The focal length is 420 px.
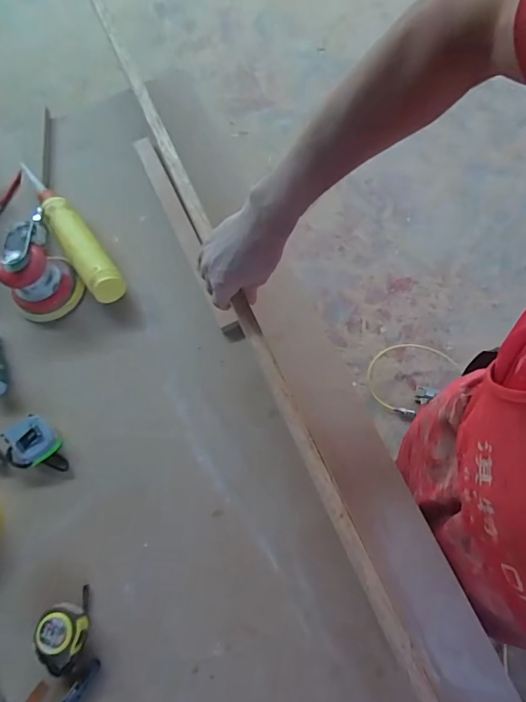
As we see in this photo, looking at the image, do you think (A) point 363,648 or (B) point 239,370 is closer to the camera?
(A) point 363,648

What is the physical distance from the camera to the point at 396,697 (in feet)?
1.496

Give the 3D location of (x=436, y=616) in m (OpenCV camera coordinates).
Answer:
(0.217, 0.334, 0.502)

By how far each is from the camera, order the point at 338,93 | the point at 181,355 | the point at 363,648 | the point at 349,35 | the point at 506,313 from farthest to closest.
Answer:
the point at 349,35 → the point at 506,313 → the point at 181,355 → the point at 363,648 → the point at 338,93

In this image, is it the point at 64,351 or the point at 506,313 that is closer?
the point at 64,351

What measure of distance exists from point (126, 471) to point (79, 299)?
0.281 m

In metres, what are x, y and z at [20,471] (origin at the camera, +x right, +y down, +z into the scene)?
(-0.334, 0.168, 0.595)

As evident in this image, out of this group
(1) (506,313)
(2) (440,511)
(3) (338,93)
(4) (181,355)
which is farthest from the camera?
(1) (506,313)

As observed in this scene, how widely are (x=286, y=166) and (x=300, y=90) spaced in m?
1.755

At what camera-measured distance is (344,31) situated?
2.181 m

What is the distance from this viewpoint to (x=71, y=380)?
2.174 ft

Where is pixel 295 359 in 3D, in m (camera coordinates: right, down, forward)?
(0.050, 0.015, 0.625)

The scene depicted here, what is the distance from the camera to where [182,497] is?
1.872 ft

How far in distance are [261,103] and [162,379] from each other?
65.48 inches

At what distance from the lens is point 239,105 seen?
2.043m

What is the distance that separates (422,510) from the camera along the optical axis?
1.795 ft

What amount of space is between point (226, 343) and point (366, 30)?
2.274m

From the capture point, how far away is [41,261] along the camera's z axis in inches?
26.12

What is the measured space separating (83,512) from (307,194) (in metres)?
0.489

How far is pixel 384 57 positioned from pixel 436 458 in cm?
46.0

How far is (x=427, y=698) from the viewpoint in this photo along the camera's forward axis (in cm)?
34.4

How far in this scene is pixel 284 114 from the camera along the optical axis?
1.889 m

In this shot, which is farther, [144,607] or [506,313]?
[506,313]
